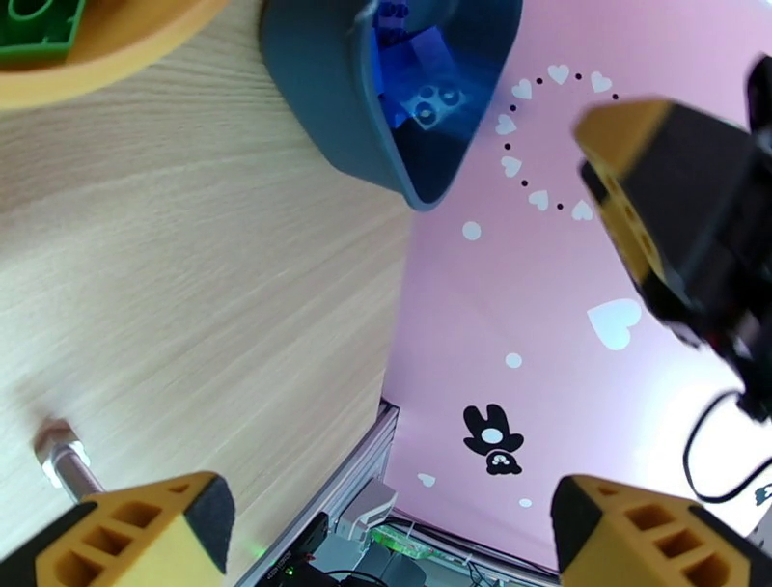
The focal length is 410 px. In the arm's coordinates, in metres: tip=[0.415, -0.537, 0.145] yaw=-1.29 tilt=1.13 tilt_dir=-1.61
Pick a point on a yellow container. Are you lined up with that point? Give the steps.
Yellow container: pixel (124, 35)
Going straight down, the gripper lands at: (107, 323)
Gap right in the picture ≈ 0.013 m
Gap up in the picture ≈ 0.099 m
Picture right, in the arm's axes = (cos(yaw), sin(yaw)) = (cos(-1.29), sin(-1.29)) = (0.277, -0.961)
Picture up, in the arm's axes = (-sin(yaw), cos(yaw)) = (0.961, 0.277)
Move = gap right × picture right + gap up × picture up = 0.013 × (0.277, -0.961) + 0.099 × (0.961, 0.277) = (0.099, 0.015) m
New position = tip + move = (0.415, -0.537) + (0.099, 0.015) = (0.514, -0.522) m
Length of the move = √(0.099² + 0.015²) = 0.100 m
Lined up (within 0.02 m)? 0.100 ≥ 0.02, so no
